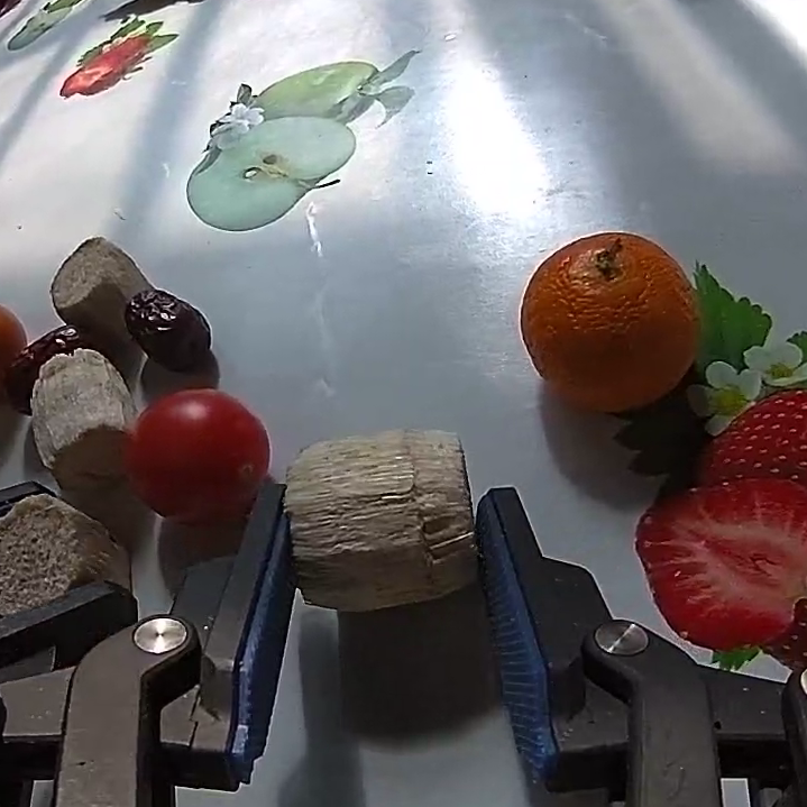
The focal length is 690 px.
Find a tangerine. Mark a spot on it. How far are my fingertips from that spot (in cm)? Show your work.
Where the fingertips would meet: at (386, 514), depth ≈ 12.9 cm
Tangerine: at (606, 306), depth ≈ 11.5 cm
Ahead = object depth - fingertip depth = 11.5 - 12.9 = -1.4 cm
Right of the fingertips ≈ 3.8 cm
Down from the fingertips ≈ -4.0 cm
Straight-line distance = √(ahead² + right² + down²) = √((-1.4)² + 3.8² + (-4.0)²) = 5.7 cm
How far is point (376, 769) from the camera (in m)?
0.10
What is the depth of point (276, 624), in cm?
9.2
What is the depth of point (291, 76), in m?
0.25
